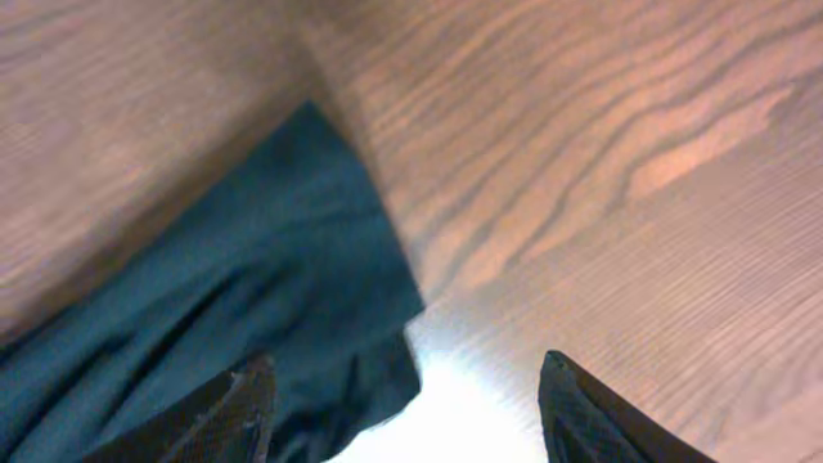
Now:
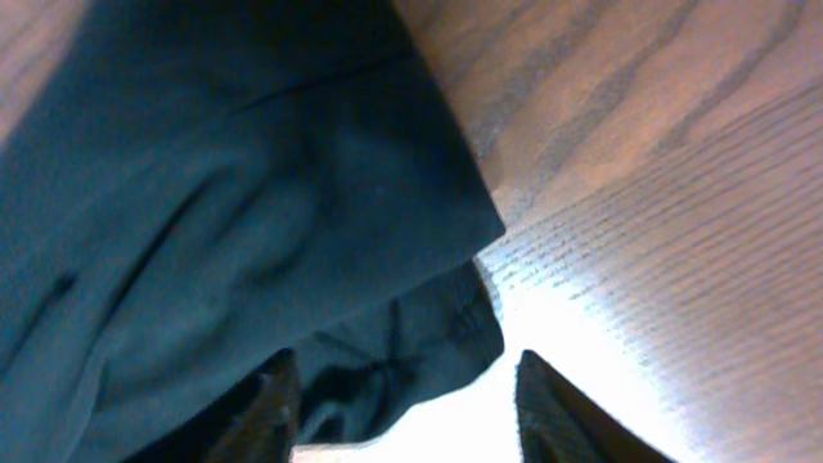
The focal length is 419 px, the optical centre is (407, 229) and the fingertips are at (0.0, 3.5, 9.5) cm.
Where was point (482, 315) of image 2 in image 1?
[408, 365]
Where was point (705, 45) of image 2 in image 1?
[526, 214]
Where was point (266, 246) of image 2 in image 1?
[275, 316]
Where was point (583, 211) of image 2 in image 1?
[467, 299]
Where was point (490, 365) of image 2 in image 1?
[412, 399]
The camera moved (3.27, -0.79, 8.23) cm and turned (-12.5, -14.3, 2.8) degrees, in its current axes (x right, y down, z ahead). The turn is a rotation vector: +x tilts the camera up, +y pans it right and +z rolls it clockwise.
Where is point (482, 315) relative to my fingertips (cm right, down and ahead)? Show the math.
Match in image 1: (408, 365)
Lens distortion: small
Corrected for the turn = (408, 365) rotated by (12.5, 14.3, -2.8) degrees = (517, 269)
Parallax in y = 269 - 315 = -46 px
Pixels from centre = 269 - 229 = 40 px
Depth = (focal length × move down - pixels from centre × move ahead) / parallax = (419 × (-0.79) - 40 × 8.23) / (-46) = (-331.01 - 329.2) / (-46) = -660.21 / (-46) = 14.4 cm
Right of the camera = (x - centre x) × depth / focal length = (482 - 407) × 14.4 / 419 = 2.6 cm
Down from the camera = (y - centre y) × depth / focal length = (315 - 229) × 14.4 / 419 = 3.0 cm
From the fingertips = (right, down, depth) - fingertips = (2.6, 3.0, 14.4) - (0.0, 3.5, 9.5) = (2.6, -0.5, 4.9) cm
Between the fingers? no
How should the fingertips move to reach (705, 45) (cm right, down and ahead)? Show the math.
Match in image 1: (526, 214)
Lens distortion: small
Corrected for the turn = (526, 214) rotated by (12.5, 14.3, -2.8) degrees = (654, 103)
Parallax in y = 103 - 45 = 58 px
Pixels from centre = 103 - 229 = -126 px
Depth = (focal length × move down - pixels from centre × move ahead) / parallax = (419 × (-0.79) - (-126) × 8.23) / 58 = (-331.01 - (-1036.98)) / 58 = 705.97 / 58 = 12.2 cm
Right of the camera = (x - centre x) × depth / focal length = (705 - 407) × 12.2 / 419 = 8.7 cm
Down from the camera = (y - centre y) × depth / focal length = (45 - 229) × 12.2 / 419 = -5.4 cm
From the fingertips = (right, down, depth) - fingertips = (8.7, -5.4, 12.2) - (0.0, 3.5, 9.5) = (8.7, -8.9, 2.7) cm
Between the fingers? no
